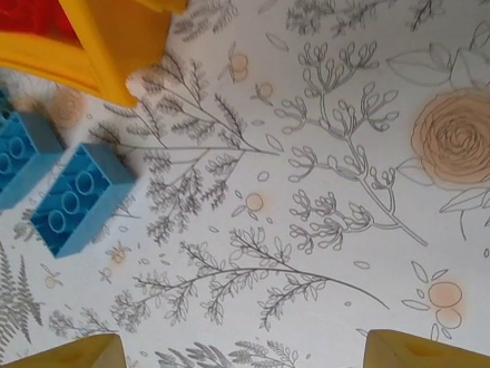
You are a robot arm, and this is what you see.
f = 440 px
Input: Determine whether the orange-yellow container at pixel (119, 42) is within 0.2 m of the end-effector fingertips. Answer yes or no.
Output: Yes.
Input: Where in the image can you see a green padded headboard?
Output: Green padded headboard not found.
